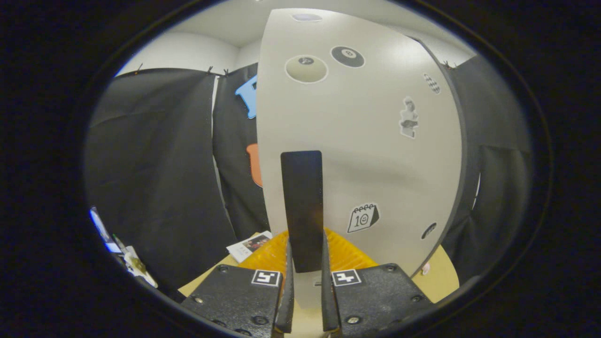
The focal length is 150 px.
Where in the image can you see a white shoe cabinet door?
[375, 150]

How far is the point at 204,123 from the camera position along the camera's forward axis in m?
0.832

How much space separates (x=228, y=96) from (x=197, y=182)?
73.3 centimetres

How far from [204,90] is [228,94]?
0.222 metres

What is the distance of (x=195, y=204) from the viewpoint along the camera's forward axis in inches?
30.09

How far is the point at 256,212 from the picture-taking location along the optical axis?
908 mm

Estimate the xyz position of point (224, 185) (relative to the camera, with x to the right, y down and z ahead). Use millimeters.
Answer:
(-561, 115, 948)

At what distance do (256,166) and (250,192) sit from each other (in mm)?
190

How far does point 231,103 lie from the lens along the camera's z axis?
88.3 cm

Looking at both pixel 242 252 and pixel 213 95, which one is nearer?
pixel 242 252

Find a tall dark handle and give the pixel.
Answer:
(303,197)

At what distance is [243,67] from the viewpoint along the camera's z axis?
0.832 meters

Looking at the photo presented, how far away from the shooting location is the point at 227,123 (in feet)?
2.947

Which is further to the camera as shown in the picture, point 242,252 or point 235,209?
point 235,209

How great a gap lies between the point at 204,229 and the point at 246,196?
1.413ft

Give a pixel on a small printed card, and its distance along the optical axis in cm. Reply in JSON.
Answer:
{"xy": [249, 245], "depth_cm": 59.1}

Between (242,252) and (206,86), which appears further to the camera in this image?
(206,86)

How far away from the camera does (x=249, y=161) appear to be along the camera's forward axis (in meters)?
0.895

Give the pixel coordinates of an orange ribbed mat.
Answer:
(273, 253)

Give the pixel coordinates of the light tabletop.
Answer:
(443, 277)

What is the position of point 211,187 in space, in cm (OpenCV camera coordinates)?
(-62.9, 12.9, 87.2)

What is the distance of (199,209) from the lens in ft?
2.561
